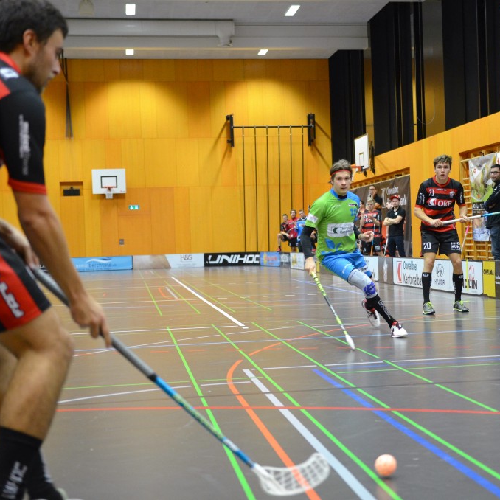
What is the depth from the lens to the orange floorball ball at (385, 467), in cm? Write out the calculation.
Opposite edges: (385, 453), (385, 477)
Real span across the line of sight ≈ 9.8 cm
Span in the image = 477 - 453 = 24 px
Focal length ≈ 740 px
Distance from the camera = focal length · real span / span in the image = 740 · 9.8 / 24 = 302.2 cm
